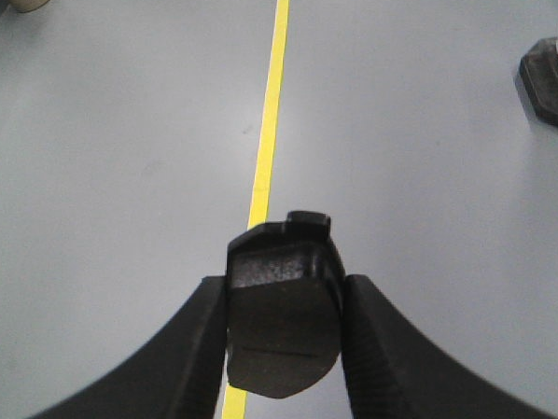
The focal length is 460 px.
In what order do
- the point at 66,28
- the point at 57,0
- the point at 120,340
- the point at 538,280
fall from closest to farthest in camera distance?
the point at 538,280 < the point at 120,340 < the point at 66,28 < the point at 57,0

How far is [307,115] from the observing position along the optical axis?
5.102 feet

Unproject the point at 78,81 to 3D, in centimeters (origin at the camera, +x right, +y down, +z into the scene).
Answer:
(-86.2, -55.2, 199.3)

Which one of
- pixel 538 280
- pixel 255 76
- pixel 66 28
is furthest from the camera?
pixel 66 28

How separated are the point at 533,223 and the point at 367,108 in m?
0.616

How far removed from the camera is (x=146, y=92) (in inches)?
71.95

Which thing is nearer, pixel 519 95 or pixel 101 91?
pixel 519 95

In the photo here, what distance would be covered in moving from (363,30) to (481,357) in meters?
1.249

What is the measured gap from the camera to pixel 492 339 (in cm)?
103.2

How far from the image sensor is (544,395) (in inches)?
37.65

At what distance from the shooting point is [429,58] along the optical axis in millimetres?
1574

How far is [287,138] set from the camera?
151.4 centimetres

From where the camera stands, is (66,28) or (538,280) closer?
(538,280)

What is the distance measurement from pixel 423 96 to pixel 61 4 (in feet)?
6.778

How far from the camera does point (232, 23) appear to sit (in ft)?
6.436

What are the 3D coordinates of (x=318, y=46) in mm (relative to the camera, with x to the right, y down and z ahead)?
(151, -627, 1752)

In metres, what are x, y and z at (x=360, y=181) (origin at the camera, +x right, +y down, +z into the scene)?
(0.239, -0.082, 1.348)

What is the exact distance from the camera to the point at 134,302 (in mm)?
1281

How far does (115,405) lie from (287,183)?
1.338 m

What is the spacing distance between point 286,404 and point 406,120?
90.5cm

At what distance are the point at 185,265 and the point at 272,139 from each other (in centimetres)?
50.4

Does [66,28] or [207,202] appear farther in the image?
[66,28]

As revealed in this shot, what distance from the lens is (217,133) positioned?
1587 mm
